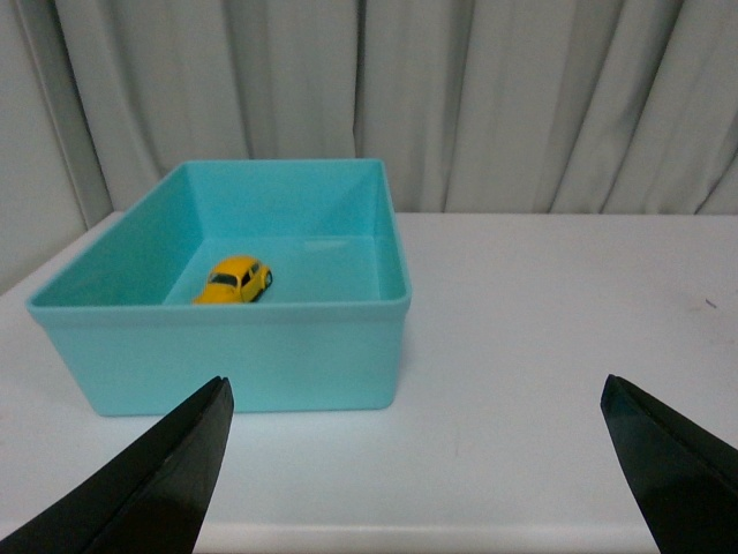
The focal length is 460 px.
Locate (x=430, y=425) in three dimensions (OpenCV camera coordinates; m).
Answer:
(0.047, 0.107, 0.349)

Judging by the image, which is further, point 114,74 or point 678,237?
point 678,237

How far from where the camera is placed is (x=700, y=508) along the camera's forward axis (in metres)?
0.074

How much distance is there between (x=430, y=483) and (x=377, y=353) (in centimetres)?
9.3

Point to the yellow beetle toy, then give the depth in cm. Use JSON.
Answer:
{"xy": [233, 278], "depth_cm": 44.1}

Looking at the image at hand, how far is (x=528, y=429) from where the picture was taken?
0.346m

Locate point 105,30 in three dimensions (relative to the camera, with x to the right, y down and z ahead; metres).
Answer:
(-0.302, -0.290, 0.523)

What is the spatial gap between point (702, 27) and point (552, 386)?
1.485 feet

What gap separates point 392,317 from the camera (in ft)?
0.937

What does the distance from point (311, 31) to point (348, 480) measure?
0.477m

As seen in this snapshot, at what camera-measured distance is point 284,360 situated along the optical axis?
1.004 ft

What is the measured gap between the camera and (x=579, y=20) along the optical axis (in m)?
0.535

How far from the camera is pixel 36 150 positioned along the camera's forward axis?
531mm

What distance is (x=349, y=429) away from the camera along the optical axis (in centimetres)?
34.5

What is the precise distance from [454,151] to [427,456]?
419 mm

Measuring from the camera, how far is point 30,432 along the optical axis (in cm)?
33.1

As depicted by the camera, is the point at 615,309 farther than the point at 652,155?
No

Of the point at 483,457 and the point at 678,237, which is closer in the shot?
the point at 483,457

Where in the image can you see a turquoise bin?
(232, 339)
